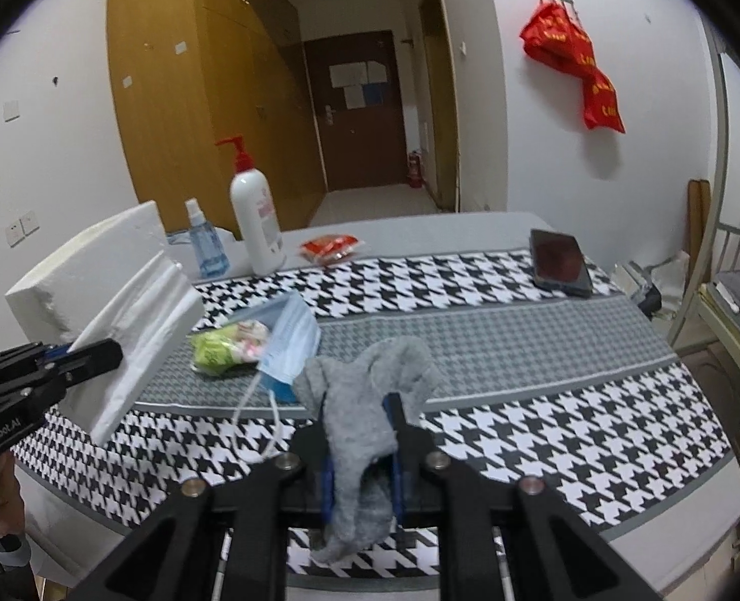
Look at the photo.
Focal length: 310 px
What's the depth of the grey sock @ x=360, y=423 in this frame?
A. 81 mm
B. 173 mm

A

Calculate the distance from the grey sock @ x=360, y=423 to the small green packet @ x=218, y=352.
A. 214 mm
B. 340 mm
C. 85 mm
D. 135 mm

A

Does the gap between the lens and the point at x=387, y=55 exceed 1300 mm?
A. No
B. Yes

B

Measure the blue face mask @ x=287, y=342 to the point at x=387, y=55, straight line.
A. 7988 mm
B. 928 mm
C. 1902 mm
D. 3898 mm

D

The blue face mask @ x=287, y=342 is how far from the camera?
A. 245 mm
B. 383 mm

A

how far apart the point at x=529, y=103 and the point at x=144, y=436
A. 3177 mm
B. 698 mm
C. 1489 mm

C

